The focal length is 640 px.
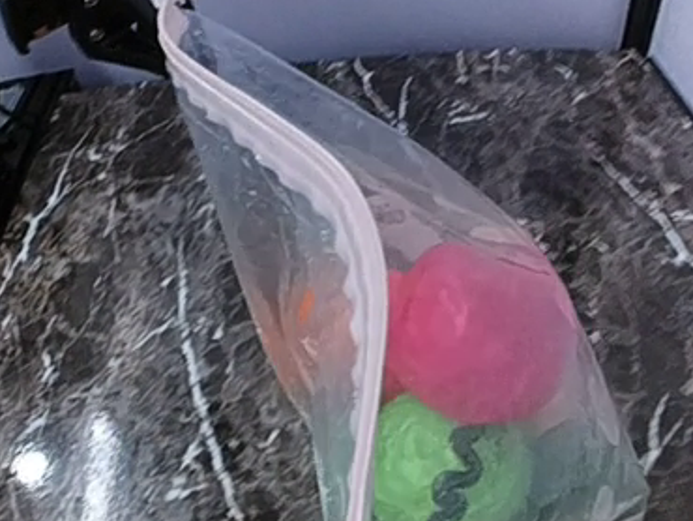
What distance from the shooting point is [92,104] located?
0.68 meters

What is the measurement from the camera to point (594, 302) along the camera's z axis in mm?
467

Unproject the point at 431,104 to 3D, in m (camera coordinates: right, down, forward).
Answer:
(0.087, -0.161, 0.643)

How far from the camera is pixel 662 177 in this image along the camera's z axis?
0.56m

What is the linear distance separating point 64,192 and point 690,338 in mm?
567

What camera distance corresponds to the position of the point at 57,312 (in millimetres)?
483

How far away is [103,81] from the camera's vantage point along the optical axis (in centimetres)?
73.4

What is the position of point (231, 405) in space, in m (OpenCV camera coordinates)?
(-0.078, 0.098, 0.424)

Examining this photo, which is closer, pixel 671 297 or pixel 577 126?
pixel 671 297

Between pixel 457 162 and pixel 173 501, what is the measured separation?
14.93 inches

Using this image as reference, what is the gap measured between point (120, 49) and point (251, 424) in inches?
10.08

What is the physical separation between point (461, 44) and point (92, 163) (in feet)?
1.49

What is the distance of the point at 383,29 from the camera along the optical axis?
726mm

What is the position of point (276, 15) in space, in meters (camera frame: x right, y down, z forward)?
(-0.081, -0.282, 0.703)

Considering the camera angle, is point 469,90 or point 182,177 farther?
point 469,90

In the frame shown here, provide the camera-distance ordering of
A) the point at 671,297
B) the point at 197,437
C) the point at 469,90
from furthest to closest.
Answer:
the point at 469,90
the point at 671,297
the point at 197,437

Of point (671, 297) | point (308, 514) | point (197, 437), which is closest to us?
point (308, 514)

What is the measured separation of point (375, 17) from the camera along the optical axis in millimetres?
715

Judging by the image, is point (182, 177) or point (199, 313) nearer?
point (199, 313)

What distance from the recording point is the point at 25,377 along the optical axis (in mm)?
442

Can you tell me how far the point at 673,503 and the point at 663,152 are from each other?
36.3 centimetres

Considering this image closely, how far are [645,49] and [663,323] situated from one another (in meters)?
0.45

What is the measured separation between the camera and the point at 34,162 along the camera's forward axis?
0.62 meters
